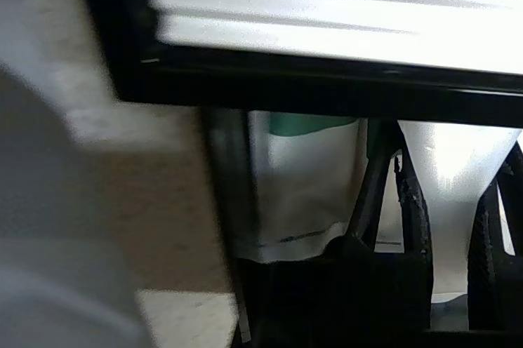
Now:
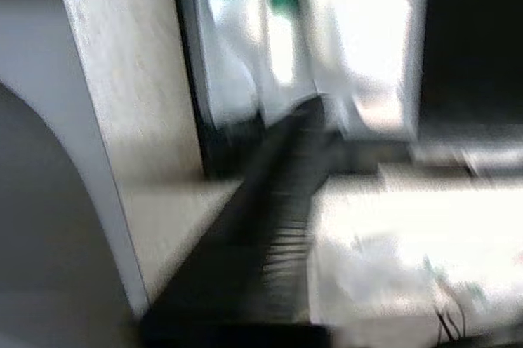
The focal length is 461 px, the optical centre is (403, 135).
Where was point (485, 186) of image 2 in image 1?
out of view
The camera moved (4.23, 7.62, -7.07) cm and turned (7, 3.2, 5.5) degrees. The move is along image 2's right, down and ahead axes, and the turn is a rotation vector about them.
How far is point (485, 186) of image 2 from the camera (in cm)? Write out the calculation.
Match in image 1: out of view, so can't triangulate
Depth by eye ≈ 30.0 cm
